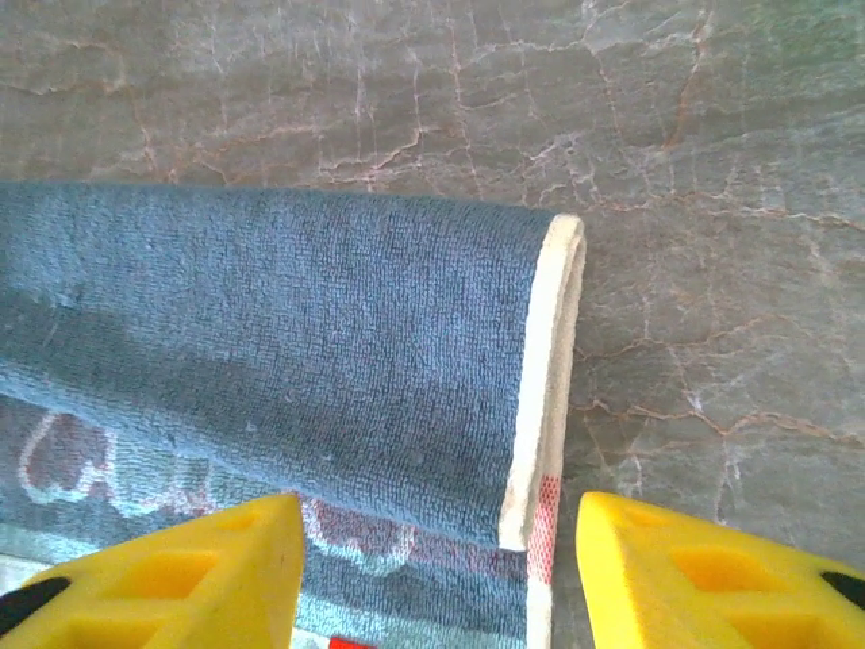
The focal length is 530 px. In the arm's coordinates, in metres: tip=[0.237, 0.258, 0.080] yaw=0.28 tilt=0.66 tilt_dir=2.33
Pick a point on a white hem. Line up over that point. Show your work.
White hem: pixel (542, 379)
Where the gripper would land: (497, 479)
Offset right in the image ≈ 0.012 m
Offset up in the image ≈ 0.025 m
Image right, in the arm's axes = (cos(yaw), sin(yaw)) = (cos(0.28), sin(0.28)) = (0.961, 0.276)
Image up, in the arm's axes = (-sin(yaw), cos(yaw)) = (-0.276, 0.961)
Move = offset right · image right + offset up · image up = 0.012 · (0.961, 0.276) + 0.025 · (-0.276, 0.961) = (0.005, 0.027) m
Goal = tip + move = (0.237, 0.258) + (0.005, 0.027) = (0.242, 0.285) m
Distance to move = √(0.005² + 0.027²) = 0.027 m
Lined up to begin with (within 0.02 m)? 0.027 ≥ 0.02, so no
